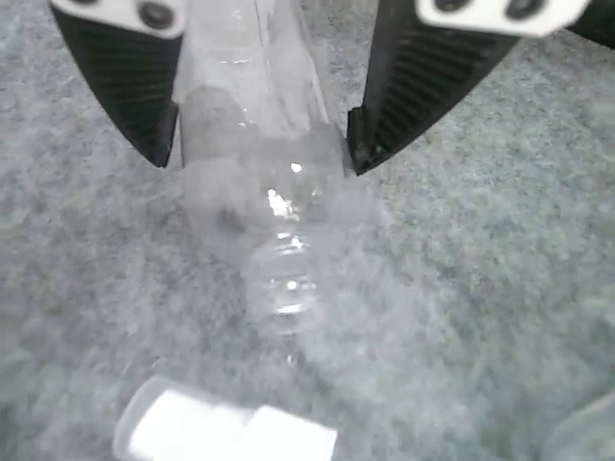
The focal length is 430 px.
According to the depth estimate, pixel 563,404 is 10.9 centimeters from the camera.
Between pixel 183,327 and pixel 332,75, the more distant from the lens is pixel 332,75.
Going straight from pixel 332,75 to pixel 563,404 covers 12.8 centimeters.
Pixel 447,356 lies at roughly 11.4 centimeters from the camera.
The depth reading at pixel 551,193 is 13.9 centimeters.
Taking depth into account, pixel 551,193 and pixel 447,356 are 6.6 centimeters apart.
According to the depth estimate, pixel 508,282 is 12.4 centimeters from the camera.
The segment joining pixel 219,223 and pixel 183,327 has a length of 3.2 centimeters.
